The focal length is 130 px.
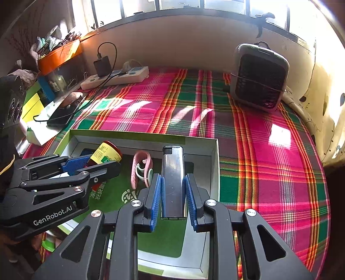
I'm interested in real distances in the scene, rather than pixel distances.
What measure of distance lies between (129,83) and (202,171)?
324 millimetres

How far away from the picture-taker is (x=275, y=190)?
133 mm

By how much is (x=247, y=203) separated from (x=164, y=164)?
0.111 metres

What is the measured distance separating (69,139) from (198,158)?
222 millimetres

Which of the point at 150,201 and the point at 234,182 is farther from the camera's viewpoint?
the point at 234,182

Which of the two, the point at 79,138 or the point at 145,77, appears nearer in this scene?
the point at 79,138

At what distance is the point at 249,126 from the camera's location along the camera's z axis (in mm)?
209

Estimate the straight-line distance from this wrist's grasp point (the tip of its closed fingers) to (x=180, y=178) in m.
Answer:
0.011

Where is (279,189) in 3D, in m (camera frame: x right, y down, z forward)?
(0.153, 0.064, 0.131)

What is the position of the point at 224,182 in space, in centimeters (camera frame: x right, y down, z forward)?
(6.6, 4.8, 15.2)

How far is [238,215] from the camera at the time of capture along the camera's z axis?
0.223ft

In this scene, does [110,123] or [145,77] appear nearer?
[110,123]

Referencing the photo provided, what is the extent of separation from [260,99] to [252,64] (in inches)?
2.88

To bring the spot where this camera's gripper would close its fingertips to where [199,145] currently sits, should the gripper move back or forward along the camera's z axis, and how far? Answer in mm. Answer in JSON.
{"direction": "forward", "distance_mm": 30}

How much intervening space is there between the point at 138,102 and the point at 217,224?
10.64 inches

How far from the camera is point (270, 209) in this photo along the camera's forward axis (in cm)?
11.8

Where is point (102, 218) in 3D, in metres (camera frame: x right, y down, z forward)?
(-0.041, 0.044, 0.062)

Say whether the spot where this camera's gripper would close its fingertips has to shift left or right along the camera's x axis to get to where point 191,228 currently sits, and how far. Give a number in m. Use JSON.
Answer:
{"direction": "right", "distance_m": 0.020}

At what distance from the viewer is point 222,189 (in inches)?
5.74

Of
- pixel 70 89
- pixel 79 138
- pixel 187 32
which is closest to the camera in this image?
pixel 79 138

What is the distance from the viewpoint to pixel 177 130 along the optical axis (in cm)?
21.3

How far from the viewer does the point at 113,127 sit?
0.228 m

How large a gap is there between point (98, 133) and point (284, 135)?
33.4 centimetres

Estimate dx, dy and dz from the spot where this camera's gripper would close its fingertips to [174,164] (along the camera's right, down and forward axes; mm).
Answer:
(2, -17, 2)

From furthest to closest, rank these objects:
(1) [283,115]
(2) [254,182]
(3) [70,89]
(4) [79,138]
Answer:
(3) [70,89]
(1) [283,115]
(4) [79,138]
(2) [254,182]

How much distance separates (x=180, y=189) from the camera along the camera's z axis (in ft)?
0.375

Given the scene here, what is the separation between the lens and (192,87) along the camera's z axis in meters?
0.304
